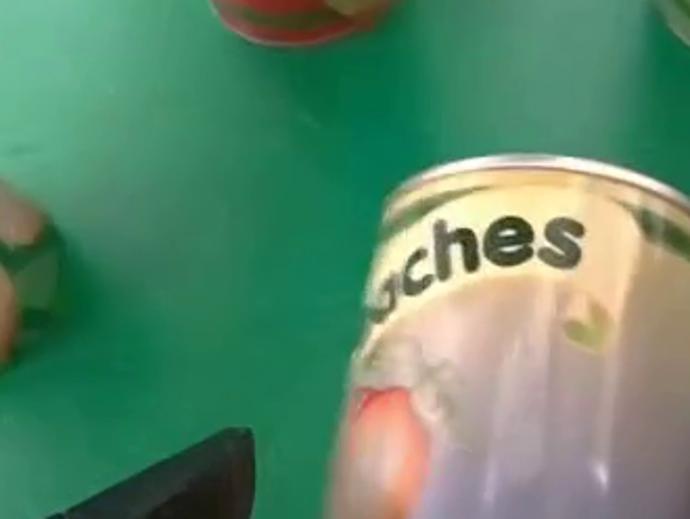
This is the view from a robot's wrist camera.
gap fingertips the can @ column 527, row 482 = 1.6 cm
